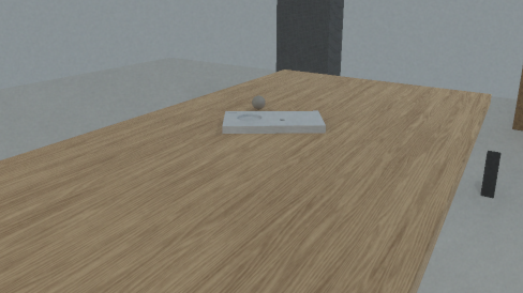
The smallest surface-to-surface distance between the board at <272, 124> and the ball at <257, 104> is 5.5 cm.
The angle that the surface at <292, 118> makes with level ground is 0°.
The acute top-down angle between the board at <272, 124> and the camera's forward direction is 89°.
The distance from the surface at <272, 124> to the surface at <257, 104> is 15.0 cm.
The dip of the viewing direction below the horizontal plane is 21°.
